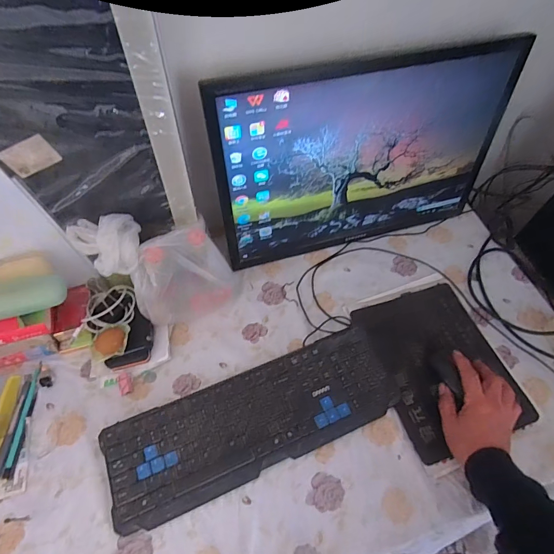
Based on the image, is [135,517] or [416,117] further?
[416,117]

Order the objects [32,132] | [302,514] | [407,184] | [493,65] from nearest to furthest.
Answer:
[32,132] < [302,514] < [493,65] < [407,184]

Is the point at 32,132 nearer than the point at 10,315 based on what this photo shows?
Yes

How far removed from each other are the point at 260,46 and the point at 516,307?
0.714 metres

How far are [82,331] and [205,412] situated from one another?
0.831ft

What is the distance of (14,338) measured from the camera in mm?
541

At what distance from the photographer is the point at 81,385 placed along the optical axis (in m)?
0.579

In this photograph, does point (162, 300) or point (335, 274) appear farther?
point (335, 274)

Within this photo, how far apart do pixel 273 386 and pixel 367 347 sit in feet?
0.551

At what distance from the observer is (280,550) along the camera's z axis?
470mm

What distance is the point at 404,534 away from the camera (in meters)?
0.492

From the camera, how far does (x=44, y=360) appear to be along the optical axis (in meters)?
0.598

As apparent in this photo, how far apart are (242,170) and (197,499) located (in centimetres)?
47.1

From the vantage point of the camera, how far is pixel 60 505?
1.599 feet

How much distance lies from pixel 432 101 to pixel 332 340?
1.361 ft

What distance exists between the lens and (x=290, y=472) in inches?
20.52

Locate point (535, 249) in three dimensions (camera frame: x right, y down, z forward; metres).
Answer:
(0.605, -0.065, 0.847)

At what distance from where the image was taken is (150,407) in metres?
0.562

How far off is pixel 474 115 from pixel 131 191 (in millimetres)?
577

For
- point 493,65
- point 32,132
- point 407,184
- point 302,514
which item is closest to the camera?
point 32,132

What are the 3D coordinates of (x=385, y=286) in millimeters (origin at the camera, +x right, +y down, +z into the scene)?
(208, 17, 693)

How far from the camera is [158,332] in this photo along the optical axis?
62.2 cm

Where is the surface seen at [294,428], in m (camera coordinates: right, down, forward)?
(0.026, 0.223, 0.534)
